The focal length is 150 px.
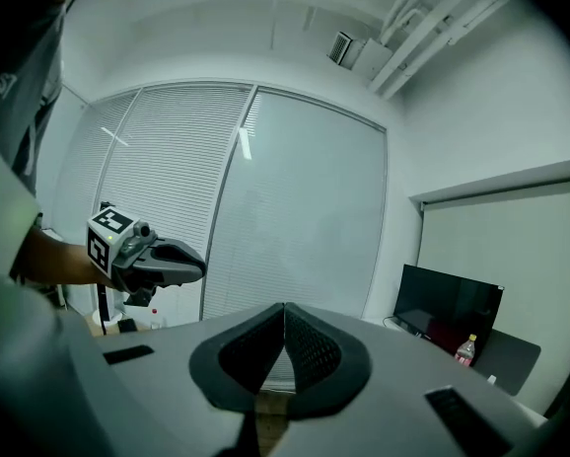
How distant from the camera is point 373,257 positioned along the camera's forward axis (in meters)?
0.999

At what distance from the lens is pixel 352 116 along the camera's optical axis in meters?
1.023

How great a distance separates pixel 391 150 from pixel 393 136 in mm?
176

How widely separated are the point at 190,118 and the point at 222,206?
75.6cm

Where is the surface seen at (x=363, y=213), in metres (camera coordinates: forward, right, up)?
(0.999, 0.563, 0.109)

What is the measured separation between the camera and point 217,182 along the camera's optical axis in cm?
88.9

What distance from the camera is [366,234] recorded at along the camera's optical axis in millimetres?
997

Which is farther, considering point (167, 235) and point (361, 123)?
point (361, 123)

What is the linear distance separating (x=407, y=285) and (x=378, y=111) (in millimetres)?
1507

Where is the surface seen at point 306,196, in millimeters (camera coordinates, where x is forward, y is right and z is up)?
(957, 138, 206)

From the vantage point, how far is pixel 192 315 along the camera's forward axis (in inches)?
33.04

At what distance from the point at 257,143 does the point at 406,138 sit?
1406mm

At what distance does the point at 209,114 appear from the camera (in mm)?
891

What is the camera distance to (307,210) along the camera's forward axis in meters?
0.955

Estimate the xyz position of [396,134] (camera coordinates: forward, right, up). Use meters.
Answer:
(1.068, 1.036, 0.883)

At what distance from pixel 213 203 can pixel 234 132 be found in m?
0.517

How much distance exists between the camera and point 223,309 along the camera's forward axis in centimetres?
88.8

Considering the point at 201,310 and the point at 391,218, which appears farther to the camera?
the point at 391,218

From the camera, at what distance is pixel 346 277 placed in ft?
3.189

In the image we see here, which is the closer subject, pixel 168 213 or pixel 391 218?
pixel 168 213

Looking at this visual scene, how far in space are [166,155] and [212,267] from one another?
873 millimetres
